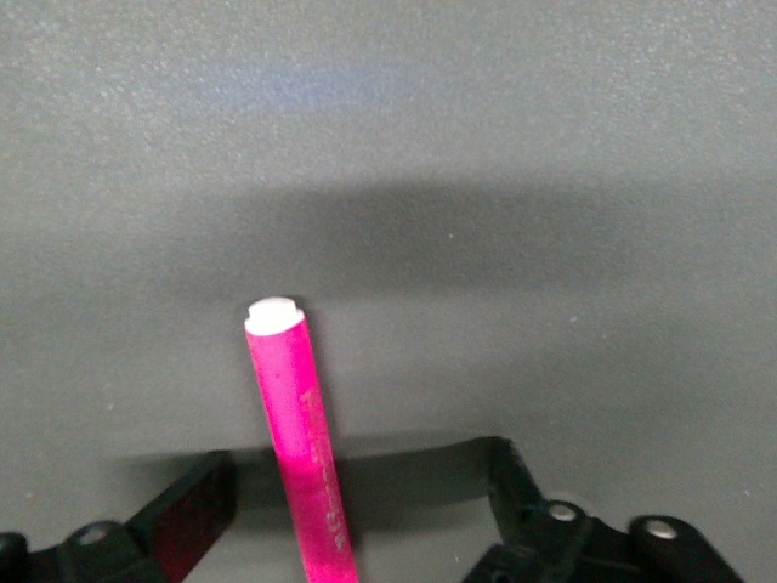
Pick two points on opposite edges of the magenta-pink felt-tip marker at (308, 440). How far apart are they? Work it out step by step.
True size ~ 1.5 cm
Endpoints: (273, 448), (329, 437)
Apparent size = sqrt((329 - 273)**2 + (448 - 437)**2) = 57 px
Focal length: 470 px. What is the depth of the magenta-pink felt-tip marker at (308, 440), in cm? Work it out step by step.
Depth = focal length * true size / apparent size = 470 * 1.5 / 57 = 12.4 cm
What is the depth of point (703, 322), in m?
0.132
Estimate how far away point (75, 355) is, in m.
0.121
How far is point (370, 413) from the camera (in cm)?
13.2
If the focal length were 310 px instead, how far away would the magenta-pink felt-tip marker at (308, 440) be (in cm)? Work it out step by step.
Depth = focal length * true size / apparent size = 310 * 1.5 / 57 = 8.2 cm
